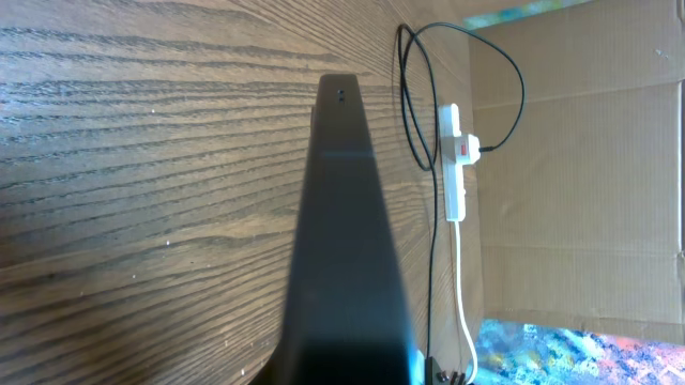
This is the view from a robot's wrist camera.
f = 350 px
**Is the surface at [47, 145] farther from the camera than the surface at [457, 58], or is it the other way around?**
the surface at [457, 58]

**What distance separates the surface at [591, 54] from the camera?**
82.9 cm

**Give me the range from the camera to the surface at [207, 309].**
17.2 cm

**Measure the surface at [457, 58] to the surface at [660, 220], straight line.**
59.6 cm

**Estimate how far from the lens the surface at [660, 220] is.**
78.7 cm

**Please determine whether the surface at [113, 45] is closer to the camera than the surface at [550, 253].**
yes

